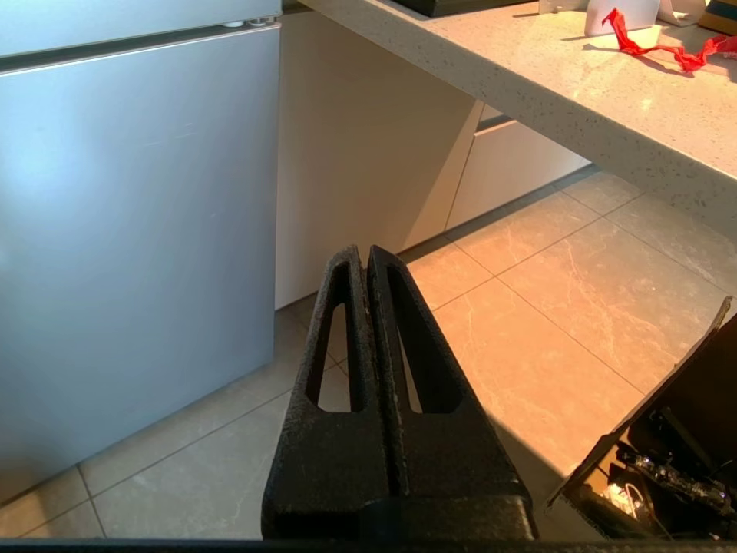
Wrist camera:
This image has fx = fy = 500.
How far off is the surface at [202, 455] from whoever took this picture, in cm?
100.8 centimeters, roughly.
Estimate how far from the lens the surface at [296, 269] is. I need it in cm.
It's about 112.8 centimeters away.
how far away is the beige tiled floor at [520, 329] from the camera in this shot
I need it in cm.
About 138.0 centimeters.
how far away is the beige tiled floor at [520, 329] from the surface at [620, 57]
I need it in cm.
Around 93.0 centimeters.
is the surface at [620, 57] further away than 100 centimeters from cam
No
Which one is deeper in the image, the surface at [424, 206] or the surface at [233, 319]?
the surface at [424, 206]
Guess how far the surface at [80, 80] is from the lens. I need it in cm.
I'd say 52.5 centimeters.
